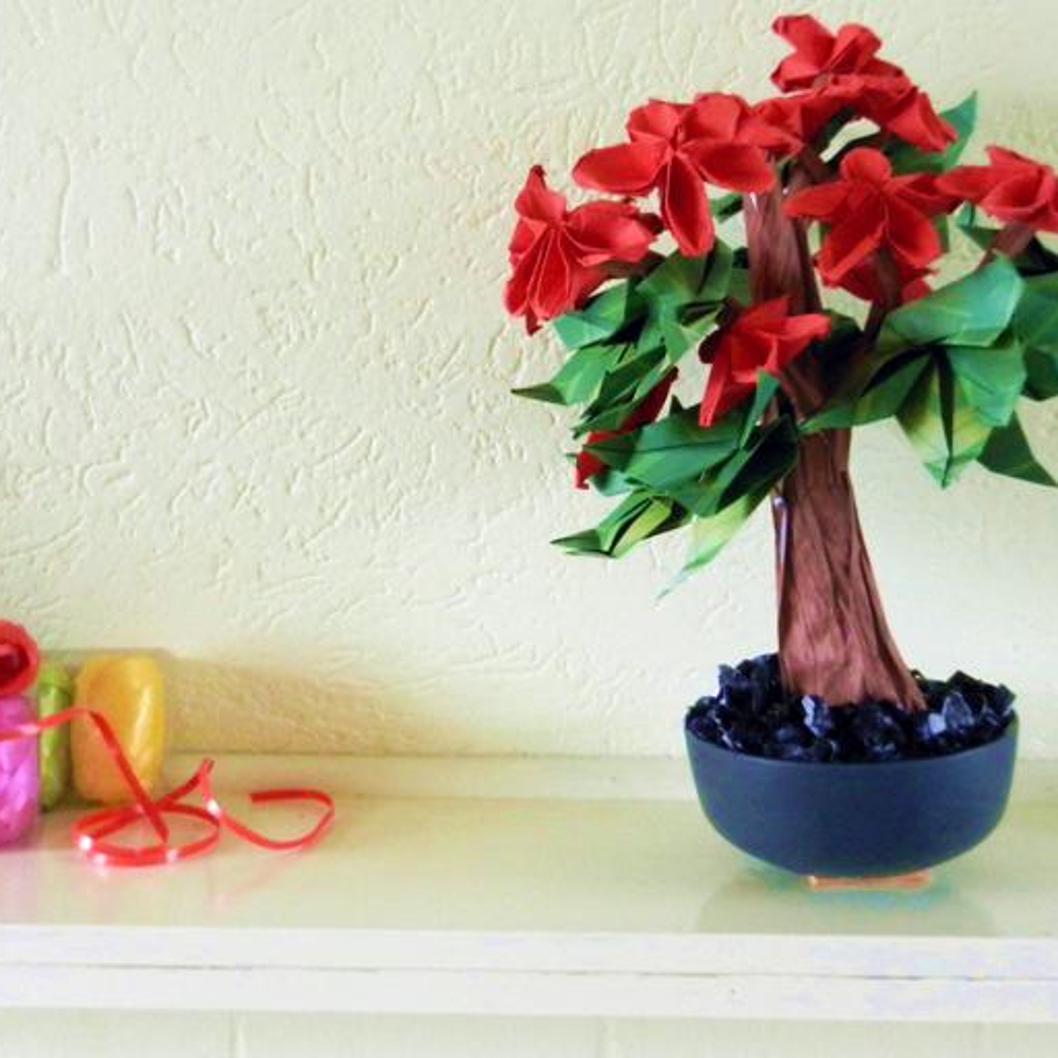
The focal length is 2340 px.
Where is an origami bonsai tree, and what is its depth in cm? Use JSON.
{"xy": [796, 339], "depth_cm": 94.0}
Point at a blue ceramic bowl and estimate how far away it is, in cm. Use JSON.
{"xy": [856, 808], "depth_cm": 97.3}
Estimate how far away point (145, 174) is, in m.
1.098
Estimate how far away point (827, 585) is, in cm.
101.3
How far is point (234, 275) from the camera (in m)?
1.103
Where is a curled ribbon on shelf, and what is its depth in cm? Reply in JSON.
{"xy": [156, 808], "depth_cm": 106.8}
